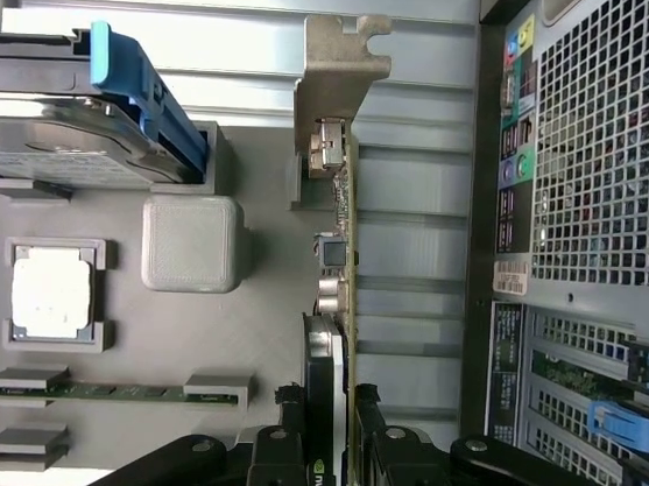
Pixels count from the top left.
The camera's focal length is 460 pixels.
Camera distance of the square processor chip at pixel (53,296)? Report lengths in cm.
About 25.8 cm.

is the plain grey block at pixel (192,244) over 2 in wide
No.

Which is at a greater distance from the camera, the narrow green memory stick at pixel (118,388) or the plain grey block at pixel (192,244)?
The narrow green memory stick, by depth.

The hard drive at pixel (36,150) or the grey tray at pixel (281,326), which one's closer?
That's the hard drive.

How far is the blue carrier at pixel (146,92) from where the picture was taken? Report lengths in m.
That's 0.132 m.

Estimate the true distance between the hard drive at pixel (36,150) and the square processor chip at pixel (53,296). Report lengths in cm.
approx 11.5 cm

